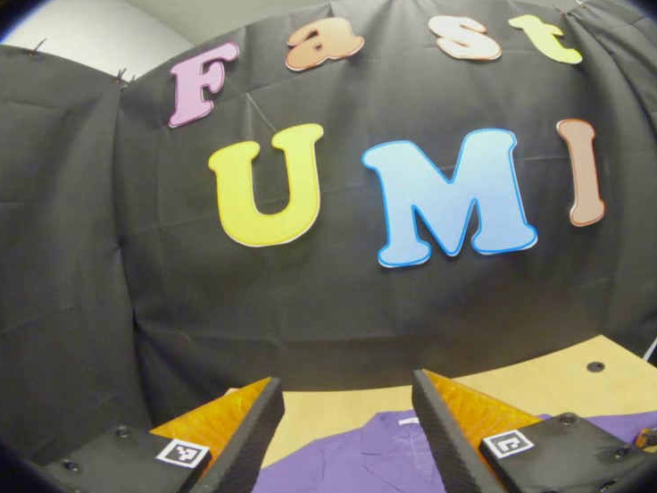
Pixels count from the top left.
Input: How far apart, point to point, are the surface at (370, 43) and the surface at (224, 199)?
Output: Around 749 millimeters, point to point.
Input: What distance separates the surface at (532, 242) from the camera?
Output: The surface at (532, 242) sits about 593 millimeters away.
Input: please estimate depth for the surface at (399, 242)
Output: It's about 686 millimeters away.
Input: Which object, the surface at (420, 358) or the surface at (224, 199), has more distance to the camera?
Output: It's the surface at (224, 199).
